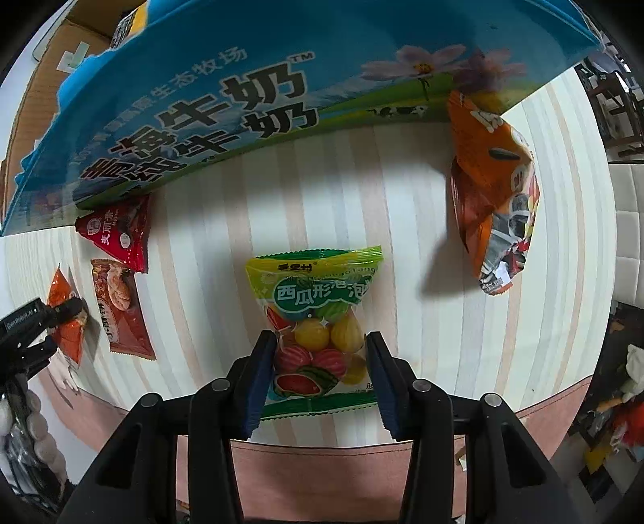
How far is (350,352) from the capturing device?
0.109m

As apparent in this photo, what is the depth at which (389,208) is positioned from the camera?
132 millimetres

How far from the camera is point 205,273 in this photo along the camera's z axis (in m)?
0.151

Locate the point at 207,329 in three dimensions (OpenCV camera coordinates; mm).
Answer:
(-81, 41, 159)

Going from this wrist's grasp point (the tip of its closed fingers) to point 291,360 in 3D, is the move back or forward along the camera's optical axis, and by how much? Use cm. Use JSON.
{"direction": "back", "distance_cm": 2.2}

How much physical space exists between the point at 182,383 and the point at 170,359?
0.025 m

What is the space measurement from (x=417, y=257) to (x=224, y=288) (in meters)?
0.120

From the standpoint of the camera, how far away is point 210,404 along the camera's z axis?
62mm

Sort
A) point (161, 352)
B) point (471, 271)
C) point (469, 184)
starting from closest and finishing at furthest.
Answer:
point (469, 184) → point (471, 271) → point (161, 352)

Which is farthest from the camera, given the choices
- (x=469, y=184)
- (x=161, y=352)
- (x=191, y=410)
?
(x=161, y=352)

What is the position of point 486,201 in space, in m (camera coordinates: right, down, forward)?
(0.078, -0.033, 0.096)

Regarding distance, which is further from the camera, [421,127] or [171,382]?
[171,382]

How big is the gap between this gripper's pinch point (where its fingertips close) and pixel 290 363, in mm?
28

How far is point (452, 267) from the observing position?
0.134 metres

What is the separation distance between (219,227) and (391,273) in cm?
10.8

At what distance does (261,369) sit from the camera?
85 millimetres

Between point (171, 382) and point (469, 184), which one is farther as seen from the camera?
point (171, 382)

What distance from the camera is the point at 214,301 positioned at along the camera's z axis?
0.154 meters

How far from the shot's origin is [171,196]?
143 mm

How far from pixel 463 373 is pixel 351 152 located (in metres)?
0.164

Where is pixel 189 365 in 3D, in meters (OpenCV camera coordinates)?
(-0.106, 0.076, 0.169)

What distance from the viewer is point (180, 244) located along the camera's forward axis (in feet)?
0.490

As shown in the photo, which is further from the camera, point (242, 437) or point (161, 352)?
point (161, 352)

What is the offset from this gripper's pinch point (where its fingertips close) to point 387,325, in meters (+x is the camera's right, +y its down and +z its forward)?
(0.039, -0.003, 0.016)

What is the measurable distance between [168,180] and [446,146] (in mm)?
178

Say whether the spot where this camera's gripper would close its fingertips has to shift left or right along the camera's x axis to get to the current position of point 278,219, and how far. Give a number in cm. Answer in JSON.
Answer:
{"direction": "left", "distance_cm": 2.6}

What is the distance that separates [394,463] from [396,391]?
168mm
